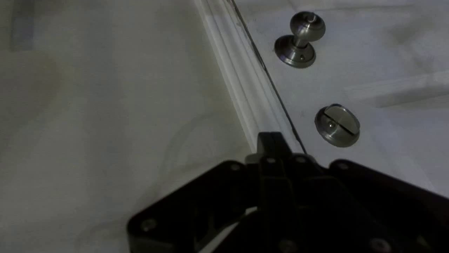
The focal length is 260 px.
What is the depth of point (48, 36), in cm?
33.1
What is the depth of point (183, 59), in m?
0.357
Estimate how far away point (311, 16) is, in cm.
36.3
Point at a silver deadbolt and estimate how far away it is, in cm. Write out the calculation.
Location: (337, 125)
Endpoints: (321, 109), (354, 142)
Span in pixels = sqrt((354 - 321)^2 + (142 - 109)^2) = 47 px
Actual span ≈ 6.3 cm
Distance = focal length * actual span / span in pixels = 260 * 6.3 / 47 = 34.9 cm
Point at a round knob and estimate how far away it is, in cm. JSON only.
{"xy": [308, 26], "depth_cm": 35.7}
